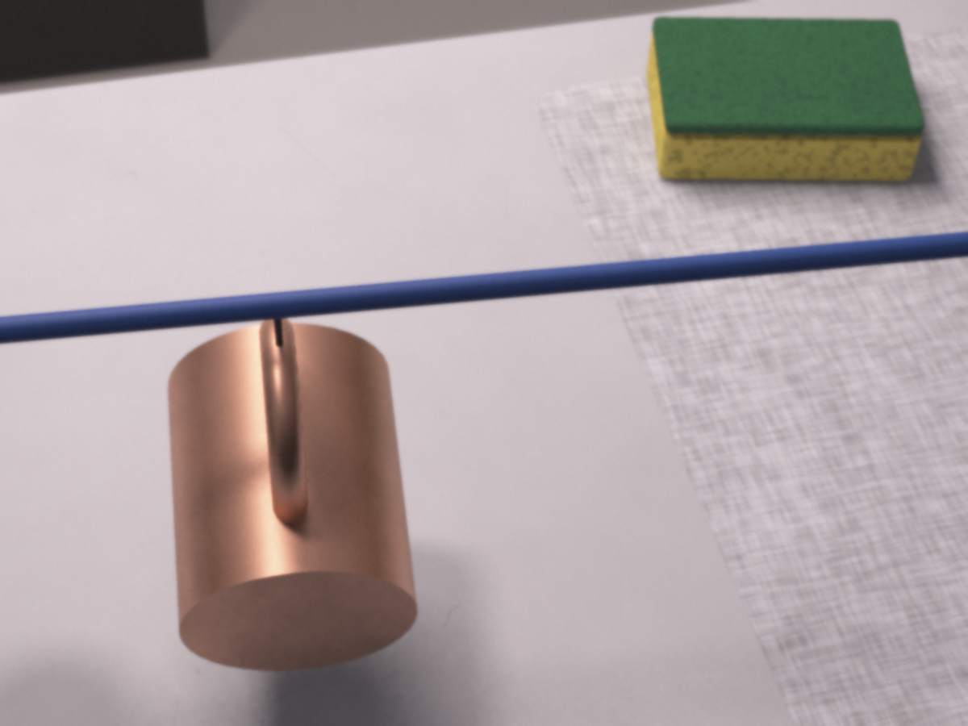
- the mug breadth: 6.7 cm
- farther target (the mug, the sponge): the sponge
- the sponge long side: 11.0 cm
